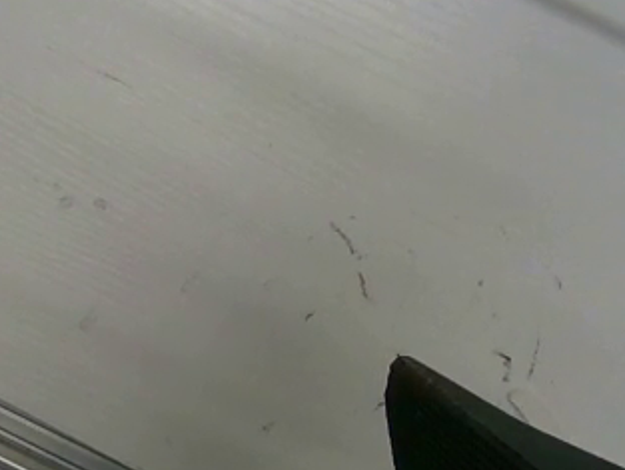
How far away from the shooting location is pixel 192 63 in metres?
0.31

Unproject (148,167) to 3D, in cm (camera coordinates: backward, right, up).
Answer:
(-32.1, -6.8, 2.8)

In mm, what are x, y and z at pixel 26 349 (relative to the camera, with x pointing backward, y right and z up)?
(-337, -129, -51)

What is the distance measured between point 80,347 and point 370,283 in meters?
0.13

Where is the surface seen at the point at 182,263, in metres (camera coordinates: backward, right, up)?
(-0.331, -0.056, -0.012)

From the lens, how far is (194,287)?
33.3 cm

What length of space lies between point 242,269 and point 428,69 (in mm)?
108

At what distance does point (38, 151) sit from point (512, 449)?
10.46 inches

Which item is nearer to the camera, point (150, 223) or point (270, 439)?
point (150, 223)

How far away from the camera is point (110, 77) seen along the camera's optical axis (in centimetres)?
31.3

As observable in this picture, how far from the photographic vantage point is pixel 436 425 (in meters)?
0.12

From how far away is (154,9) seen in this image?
0.31m

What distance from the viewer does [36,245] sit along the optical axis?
32.7 centimetres

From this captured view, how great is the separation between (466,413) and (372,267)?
0.22m

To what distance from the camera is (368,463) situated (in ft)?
1.16

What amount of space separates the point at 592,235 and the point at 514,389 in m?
0.07

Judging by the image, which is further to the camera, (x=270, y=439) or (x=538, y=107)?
(x=270, y=439)

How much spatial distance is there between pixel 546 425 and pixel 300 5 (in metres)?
0.20

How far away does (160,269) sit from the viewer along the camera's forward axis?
0.33 meters

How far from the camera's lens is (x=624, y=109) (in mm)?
322

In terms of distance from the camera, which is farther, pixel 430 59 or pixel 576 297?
pixel 576 297
